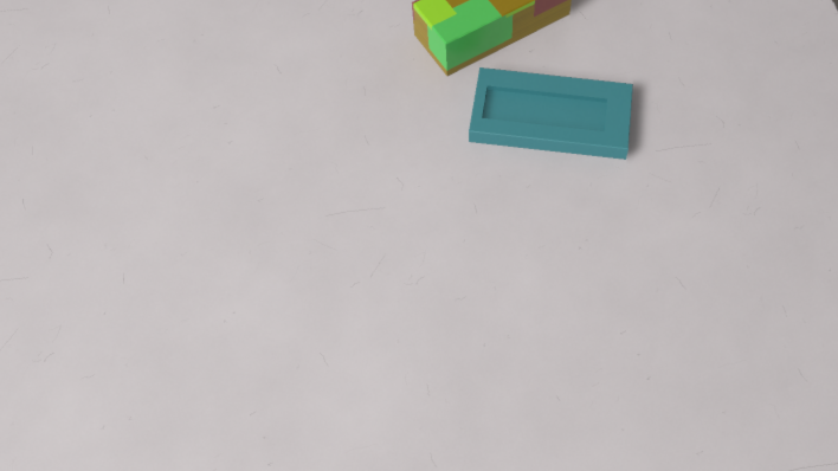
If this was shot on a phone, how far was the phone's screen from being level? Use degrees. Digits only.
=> 29
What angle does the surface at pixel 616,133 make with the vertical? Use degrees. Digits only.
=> 90
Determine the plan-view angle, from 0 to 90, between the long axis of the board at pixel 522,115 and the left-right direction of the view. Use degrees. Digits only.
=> 9
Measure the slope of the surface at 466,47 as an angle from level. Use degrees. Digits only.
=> 90
